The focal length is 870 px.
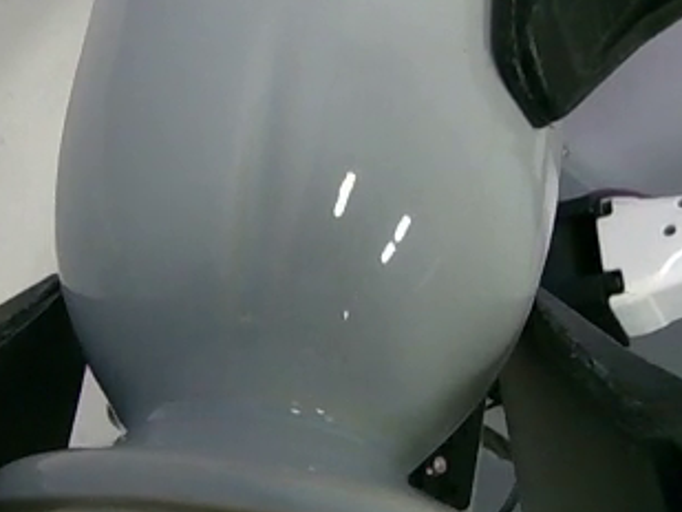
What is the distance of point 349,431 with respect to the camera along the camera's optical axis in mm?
103

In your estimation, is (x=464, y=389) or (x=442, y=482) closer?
(x=464, y=389)

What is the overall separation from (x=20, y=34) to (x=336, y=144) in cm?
44.0

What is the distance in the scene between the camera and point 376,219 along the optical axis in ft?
0.343

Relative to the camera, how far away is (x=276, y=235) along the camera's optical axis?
10.3 centimetres

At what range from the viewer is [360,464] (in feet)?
0.329

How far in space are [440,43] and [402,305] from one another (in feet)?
0.111

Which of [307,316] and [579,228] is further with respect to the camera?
[579,228]

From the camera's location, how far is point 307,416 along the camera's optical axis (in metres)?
0.102

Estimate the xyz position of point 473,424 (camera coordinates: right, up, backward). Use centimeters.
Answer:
(8.5, -10.7, -56.4)

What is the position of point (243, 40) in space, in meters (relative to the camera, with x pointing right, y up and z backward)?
(-0.012, 0.027, -0.107)

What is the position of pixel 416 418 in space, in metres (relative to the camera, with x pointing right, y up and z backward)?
(0.009, -0.020, -0.110)

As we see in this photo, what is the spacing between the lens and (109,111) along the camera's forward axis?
111 millimetres

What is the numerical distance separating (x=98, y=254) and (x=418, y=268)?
1.59 inches

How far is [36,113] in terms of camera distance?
1.551ft

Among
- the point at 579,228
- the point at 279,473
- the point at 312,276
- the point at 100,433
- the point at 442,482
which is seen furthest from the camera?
the point at 442,482

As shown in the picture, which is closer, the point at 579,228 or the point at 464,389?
the point at 464,389

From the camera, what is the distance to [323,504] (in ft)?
0.269

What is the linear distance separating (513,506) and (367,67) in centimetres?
51.1

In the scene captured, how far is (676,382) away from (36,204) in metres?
0.406

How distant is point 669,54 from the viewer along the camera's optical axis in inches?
27.67

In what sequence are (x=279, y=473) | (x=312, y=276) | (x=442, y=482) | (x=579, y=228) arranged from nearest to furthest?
(x=279, y=473) < (x=312, y=276) < (x=579, y=228) < (x=442, y=482)
